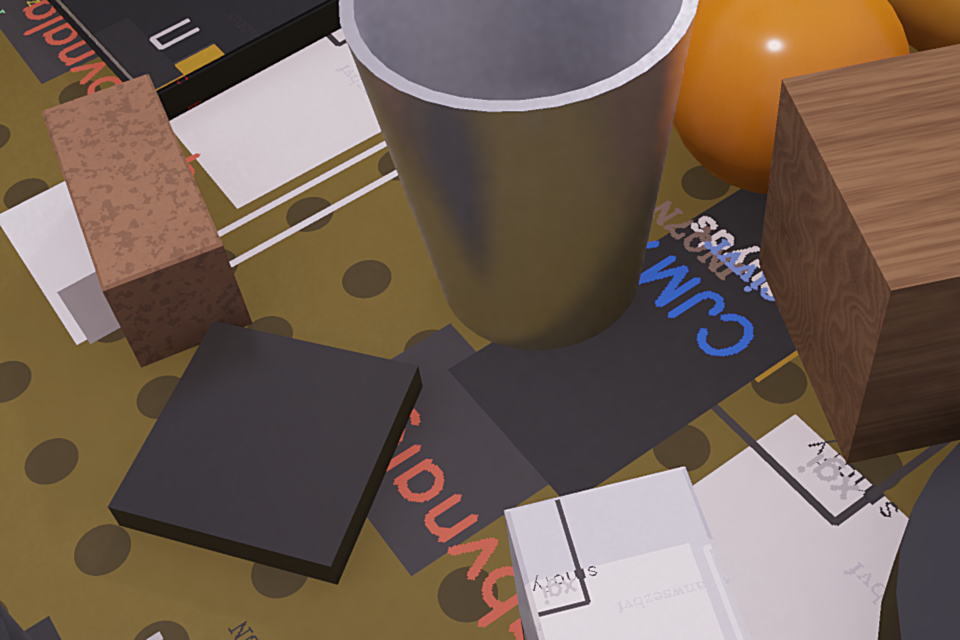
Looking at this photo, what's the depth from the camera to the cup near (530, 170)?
25.5 centimetres.
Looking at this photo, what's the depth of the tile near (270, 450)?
29.5 centimetres.
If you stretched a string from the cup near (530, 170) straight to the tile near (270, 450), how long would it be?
9.4 centimetres.
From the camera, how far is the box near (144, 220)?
31.3 centimetres.
